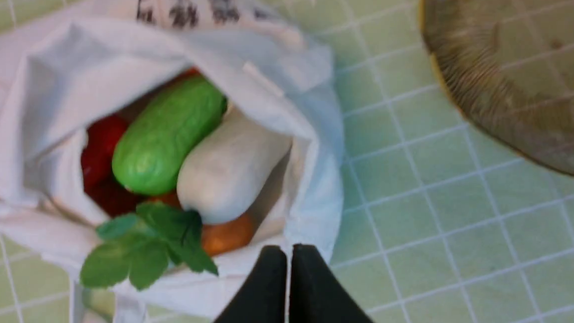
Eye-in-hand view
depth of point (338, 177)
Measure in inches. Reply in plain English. The distance between the lens and point (338, 177) is 9.7 inches.
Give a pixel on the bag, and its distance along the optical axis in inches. (257, 51), 10.7 inches
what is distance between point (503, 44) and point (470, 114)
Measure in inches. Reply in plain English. The vector from point (503, 44) to point (470, 114) has a length of 3.3 inches.
